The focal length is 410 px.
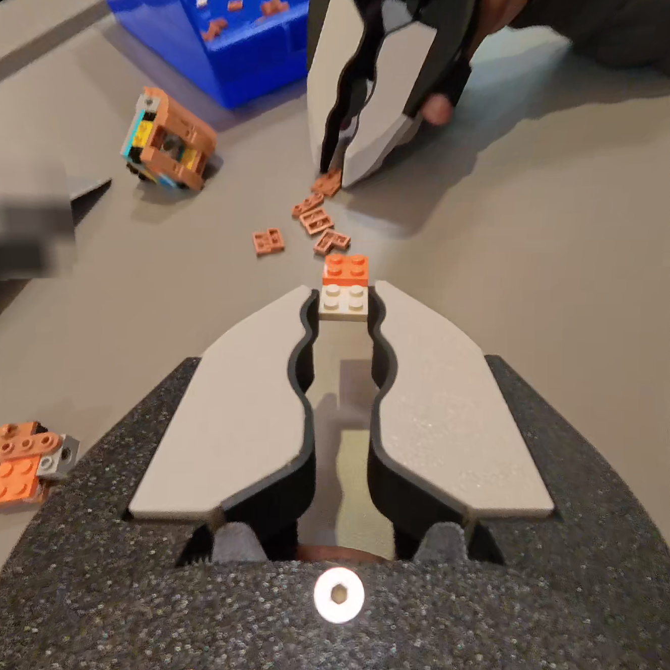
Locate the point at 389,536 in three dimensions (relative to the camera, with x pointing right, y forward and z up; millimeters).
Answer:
(20, 152, -73)

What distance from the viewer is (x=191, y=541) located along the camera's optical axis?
0.204 feet

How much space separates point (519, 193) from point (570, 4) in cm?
14.0

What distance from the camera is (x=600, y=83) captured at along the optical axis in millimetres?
293

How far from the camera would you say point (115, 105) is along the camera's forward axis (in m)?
0.346

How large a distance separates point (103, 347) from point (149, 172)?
0.127 meters

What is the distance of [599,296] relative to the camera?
0.196 m

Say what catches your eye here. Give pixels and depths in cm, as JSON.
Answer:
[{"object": "partly built brown model", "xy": [168, 138], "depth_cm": 25.3}, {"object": "grey bench", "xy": [514, 253], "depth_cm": 21.6}, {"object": "tan brick", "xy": [344, 291], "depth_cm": 13.9}]

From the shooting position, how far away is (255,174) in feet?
0.904

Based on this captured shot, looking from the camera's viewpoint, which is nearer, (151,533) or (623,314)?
(151,533)

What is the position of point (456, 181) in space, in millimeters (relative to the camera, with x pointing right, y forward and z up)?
(77, 252, 98)

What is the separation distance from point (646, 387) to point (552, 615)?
0.162 m

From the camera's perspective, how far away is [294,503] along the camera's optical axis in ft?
0.248

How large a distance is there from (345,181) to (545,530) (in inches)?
8.98

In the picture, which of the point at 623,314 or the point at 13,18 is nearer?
the point at 623,314

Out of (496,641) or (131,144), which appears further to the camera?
(131,144)

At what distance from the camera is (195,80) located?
0.339m

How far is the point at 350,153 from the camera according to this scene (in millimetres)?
236
